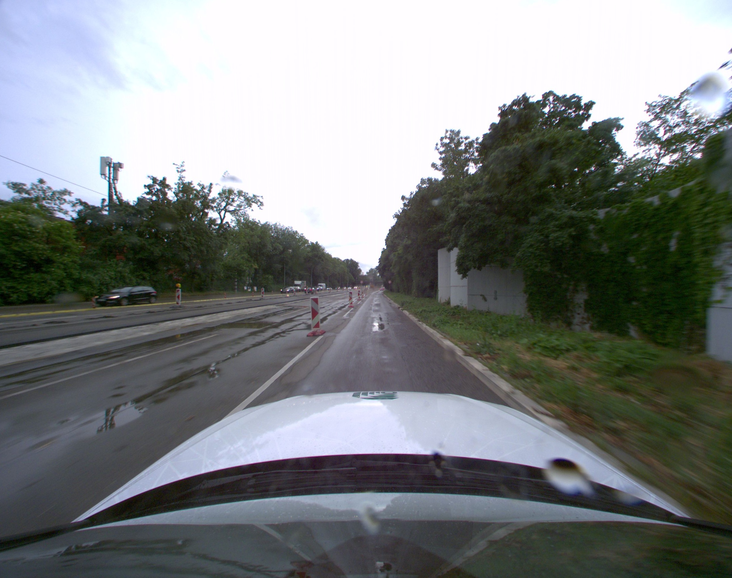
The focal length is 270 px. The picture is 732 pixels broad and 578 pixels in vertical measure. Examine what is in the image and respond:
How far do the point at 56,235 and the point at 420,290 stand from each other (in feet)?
105

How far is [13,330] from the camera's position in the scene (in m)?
8.95

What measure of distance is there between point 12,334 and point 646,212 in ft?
62.4

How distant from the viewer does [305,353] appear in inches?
257

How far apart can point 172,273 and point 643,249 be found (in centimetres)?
4642

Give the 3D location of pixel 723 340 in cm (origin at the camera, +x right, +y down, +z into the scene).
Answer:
(607, 91, 472)

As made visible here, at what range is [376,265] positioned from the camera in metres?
79.4

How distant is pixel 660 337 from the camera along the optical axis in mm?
7458

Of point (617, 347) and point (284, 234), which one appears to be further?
point (284, 234)

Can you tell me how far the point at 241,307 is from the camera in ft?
65.1

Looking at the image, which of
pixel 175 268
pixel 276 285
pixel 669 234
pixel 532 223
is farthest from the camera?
pixel 276 285

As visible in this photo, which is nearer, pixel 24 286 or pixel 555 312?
pixel 555 312

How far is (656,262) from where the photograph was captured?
767cm

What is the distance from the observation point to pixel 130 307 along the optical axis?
719 inches

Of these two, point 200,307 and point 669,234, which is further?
point 200,307

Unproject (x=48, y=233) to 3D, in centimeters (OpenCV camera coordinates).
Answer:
(-2329, -385, 1974)

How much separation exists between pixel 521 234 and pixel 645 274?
11.9ft

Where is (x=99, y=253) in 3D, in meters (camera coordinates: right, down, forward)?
(-24.36, -3.03, 24.59)

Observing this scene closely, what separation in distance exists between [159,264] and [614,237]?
3606 cm

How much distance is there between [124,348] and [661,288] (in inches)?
567

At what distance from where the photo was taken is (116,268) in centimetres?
2584

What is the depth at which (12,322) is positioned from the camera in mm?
10874

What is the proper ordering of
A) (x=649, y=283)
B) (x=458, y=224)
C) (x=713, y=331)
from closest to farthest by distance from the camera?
(x=713, y=331) → (x=649, y=283) → (x=458, y=224)
